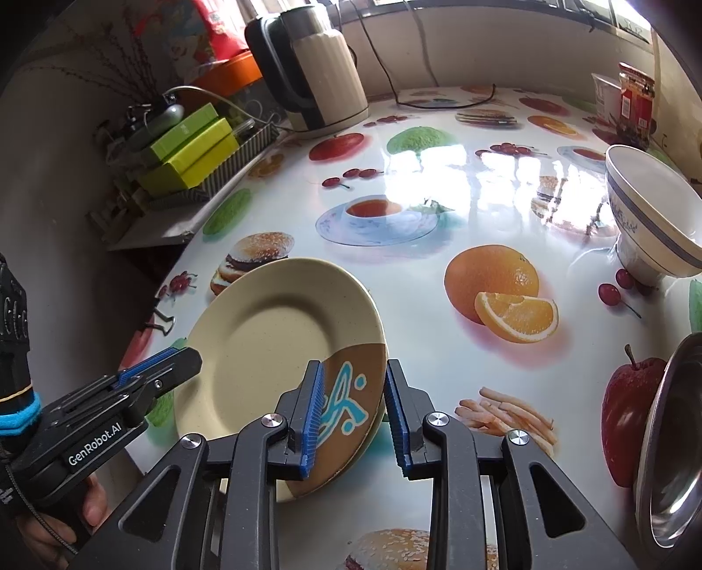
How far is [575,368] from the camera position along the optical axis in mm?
109

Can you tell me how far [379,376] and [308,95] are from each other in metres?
0.411

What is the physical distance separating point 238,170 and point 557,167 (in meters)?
0.496

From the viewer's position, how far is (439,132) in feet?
0.945

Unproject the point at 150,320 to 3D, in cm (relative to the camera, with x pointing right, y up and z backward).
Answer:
(-24.7, -2.8, -26.6)

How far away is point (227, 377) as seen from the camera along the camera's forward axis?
14.4 centimetres

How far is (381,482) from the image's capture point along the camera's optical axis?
11.4 cm

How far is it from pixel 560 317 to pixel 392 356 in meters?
0.109

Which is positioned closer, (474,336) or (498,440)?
(498,440)

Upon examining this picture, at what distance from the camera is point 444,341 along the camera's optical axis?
147mm

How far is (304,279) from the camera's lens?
0.147 meters

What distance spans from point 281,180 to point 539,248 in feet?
1.012

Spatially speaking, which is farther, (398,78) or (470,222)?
(398,78)

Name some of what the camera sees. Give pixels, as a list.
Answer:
- steel bowl (671, 439)

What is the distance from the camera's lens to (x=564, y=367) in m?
0.112

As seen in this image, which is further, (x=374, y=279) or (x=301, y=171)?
(x=301, y=171)

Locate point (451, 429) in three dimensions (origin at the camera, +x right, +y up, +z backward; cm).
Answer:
(3.0, -3.9, -6.9)

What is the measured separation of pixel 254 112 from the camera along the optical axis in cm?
48.0
